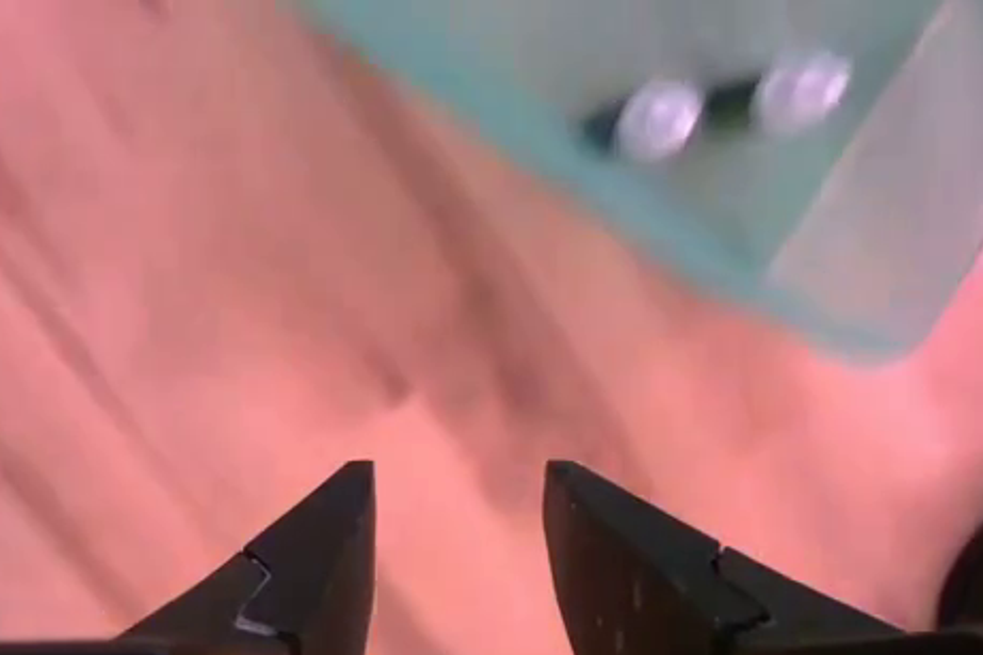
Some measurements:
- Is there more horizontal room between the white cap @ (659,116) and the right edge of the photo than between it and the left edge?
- no
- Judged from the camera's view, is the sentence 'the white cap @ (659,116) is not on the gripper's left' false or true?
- true
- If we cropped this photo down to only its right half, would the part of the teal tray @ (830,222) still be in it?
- yes
